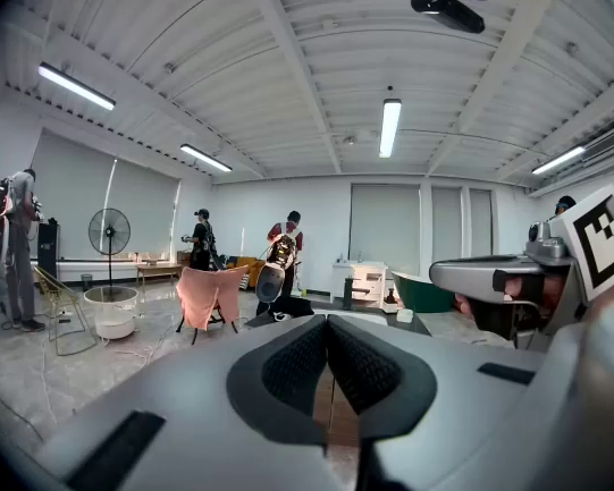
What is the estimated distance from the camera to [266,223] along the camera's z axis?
4.248 meters

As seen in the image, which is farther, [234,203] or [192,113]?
[234,203]

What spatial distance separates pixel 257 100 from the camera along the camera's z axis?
1.706m

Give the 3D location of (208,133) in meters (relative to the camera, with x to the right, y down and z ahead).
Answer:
(-1.671, -1.803, 2.307)

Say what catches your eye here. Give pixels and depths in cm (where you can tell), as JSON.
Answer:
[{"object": "pink-draped chair", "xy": [210, 294], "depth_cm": 141.5}, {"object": "low dark table", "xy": [410, 327], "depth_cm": 70.4}, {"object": "standing fan", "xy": [109, 234]}]

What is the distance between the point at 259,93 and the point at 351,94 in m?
1.096

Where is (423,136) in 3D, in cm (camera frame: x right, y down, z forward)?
(177.5, -166.3, 197.0)

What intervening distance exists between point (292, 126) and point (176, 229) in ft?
12.760

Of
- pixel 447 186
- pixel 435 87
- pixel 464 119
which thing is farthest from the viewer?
pixel 447 186

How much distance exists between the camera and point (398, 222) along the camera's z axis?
131.09 inches

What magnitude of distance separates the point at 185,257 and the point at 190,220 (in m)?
1.058

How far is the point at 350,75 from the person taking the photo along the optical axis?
1.232 m

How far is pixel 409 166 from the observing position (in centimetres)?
292.3

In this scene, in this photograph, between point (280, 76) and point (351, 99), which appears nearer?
point (280, 76)

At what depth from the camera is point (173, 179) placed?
3.700 metres

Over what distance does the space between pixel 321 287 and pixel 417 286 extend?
1.935 m

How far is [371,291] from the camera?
2.926 m

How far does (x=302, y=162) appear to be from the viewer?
3.446 m
